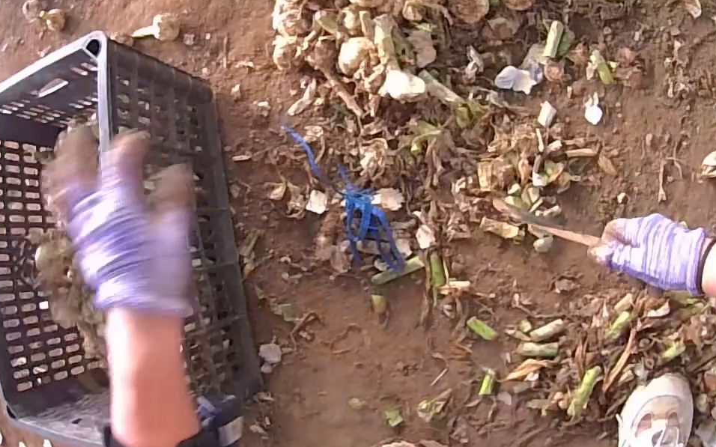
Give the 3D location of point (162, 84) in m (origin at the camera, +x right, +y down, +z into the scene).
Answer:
(-0.233, -0.159, 0.494)

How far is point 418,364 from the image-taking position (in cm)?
54.6

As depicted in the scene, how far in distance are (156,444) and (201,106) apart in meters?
0.438

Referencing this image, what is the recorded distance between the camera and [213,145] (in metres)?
0.592

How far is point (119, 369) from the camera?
0.280 metres

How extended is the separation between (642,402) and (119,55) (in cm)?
70.1

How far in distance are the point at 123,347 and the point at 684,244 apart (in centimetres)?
44.7

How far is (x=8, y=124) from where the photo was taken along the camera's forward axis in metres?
0.504

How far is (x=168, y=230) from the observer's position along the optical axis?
0.296 m

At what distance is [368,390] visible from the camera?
0.562 metres

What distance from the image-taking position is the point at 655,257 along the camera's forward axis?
1.127ft

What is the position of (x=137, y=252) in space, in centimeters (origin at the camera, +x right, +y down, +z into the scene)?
(-14.4, 2.4, 28.0)

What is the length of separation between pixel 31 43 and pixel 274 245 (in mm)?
684

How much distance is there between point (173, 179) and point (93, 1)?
0.603m

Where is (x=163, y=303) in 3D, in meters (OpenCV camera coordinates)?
(-0.128, 0.057, 0.285)

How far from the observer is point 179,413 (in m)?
0.293

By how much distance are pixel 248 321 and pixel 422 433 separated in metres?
0.271

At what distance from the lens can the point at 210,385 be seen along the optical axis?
493mm
